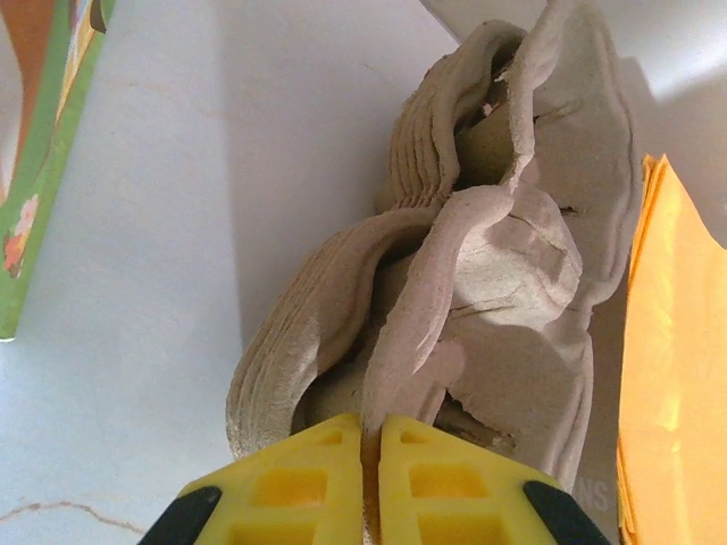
- Report the depth value at the top pulp cup carrier at (487, 283). [inches]
- 5.5in
- What distance separates pixel (351, 332) from the camera (inches)?
- 4.7in
- Which is nearer to us in this shot, pixel (166, 158) or pixel (365, 311)?
- pixel (365, 311)
- Give me the depth of pixel (322, 241). [inches]
- 7.8in
- Work out how far pixel (281, 61) is from the camera's viewpoint. [inches]
- 8.0in
- How much distance separates the camera from pixel (111, 84) (inches)?
- 6.4in
